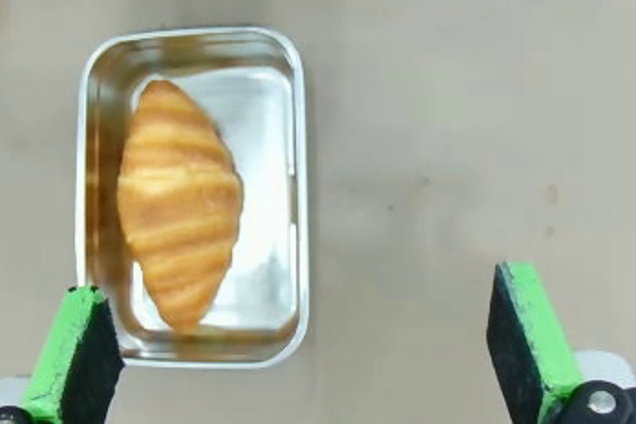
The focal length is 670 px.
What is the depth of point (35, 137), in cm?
42.3
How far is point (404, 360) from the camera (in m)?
0.377
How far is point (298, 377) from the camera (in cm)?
38.3
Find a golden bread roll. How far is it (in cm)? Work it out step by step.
Position in the image: (178, 189)
Opposite edges: (179, 88), (179, 328)
Size in the image = 328 - 88 = 240 px
Actual size ~ 13.8 cm
Depth = focal length * actual size / size in the image = 670 * 13.8 / 240 = 38.5 cm
